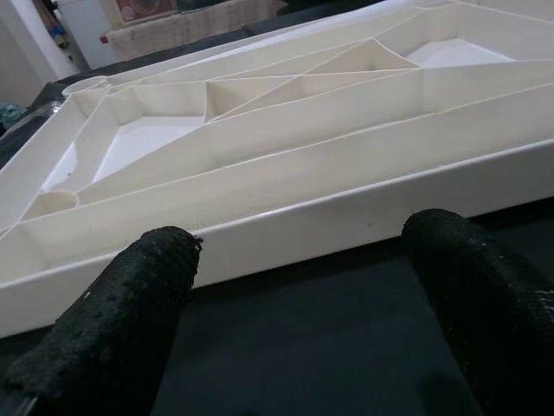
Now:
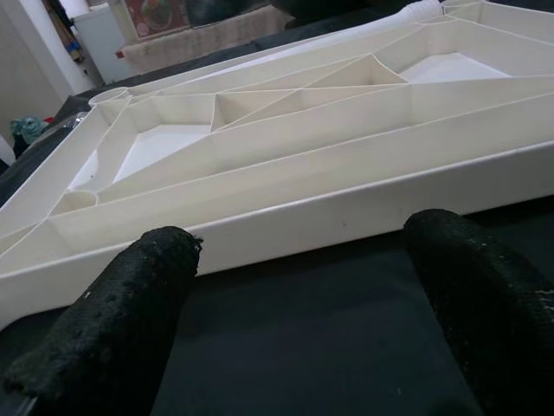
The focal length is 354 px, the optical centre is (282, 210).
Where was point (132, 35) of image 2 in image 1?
[117, 20]
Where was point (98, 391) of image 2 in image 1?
on the gripper
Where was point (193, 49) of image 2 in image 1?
[181, 35]
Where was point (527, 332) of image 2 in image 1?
on the gripper
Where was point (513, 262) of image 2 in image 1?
on the gripper
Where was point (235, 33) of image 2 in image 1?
[226, 19]
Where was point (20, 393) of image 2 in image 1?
on the gripper
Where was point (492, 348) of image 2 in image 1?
on the gripper
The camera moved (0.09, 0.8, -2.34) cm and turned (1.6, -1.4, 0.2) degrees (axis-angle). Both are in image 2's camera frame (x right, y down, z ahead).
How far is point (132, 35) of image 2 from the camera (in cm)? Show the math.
Match in image 1: (117, 20)
Lens distortion: small
With the camera's turn undone = (117, 20) rotated by (-1.6, 1.4, -0.2) degrees = (129, 35)
Parallax in x = 129 - 132 = -3 px, too small to triangulate
Estimated depth ~ 101.4 cm
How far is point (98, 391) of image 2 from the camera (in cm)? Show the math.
Match in image 1: it moves with the camera, so can't triangulate
Estimated depth ~ 5.7 cm
